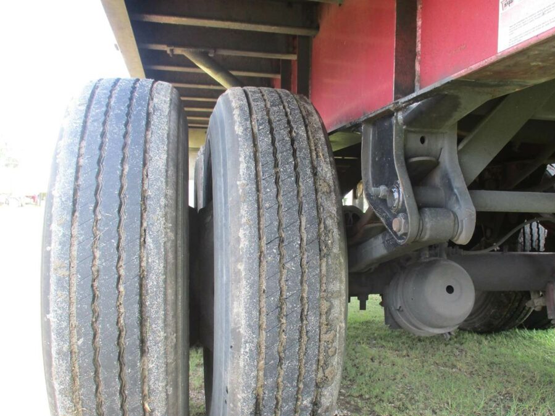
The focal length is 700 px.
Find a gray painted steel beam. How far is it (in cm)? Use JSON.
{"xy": [224, 24], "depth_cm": 251.0}
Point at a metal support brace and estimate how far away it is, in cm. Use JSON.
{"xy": [501, 127], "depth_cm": 180.9}
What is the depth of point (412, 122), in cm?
173.9
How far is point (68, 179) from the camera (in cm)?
169.7
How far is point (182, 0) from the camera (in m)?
2.488
